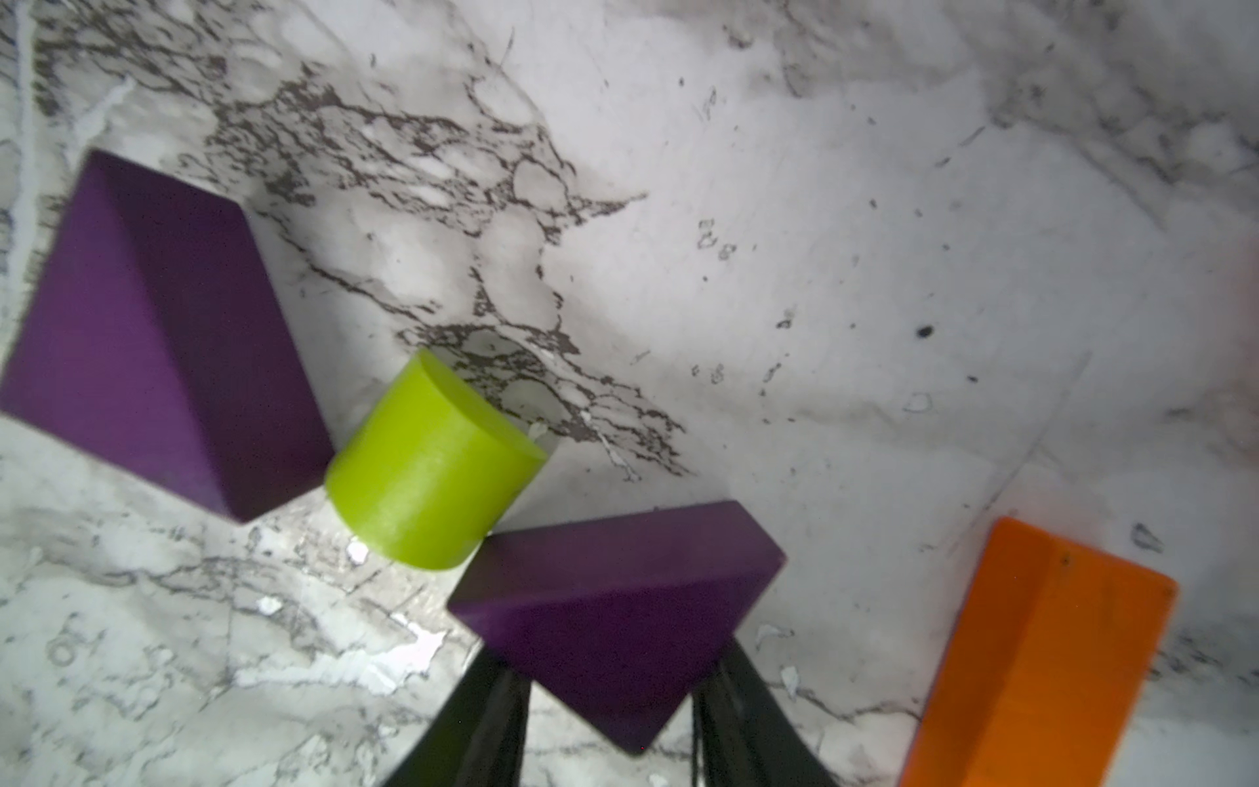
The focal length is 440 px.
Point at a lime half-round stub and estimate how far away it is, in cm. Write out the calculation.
Pixel: (435, 465)
Edges: (365, 421), (493, 525)
Size in the image = √((493 − 365)² + (525 − 421)²) = 165 px
True size ≈ 3.2 cm
Distance from the camera = focal length × true size ÷ size in the image = 440 × 3.2 ÷ 165 = 8.5 cm
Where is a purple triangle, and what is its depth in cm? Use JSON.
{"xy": [610, 608], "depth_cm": 7.0}
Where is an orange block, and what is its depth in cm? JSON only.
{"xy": [1064, 613], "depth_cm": 9.0}
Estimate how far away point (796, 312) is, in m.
0.098
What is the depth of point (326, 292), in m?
0.096
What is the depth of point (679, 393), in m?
0.099
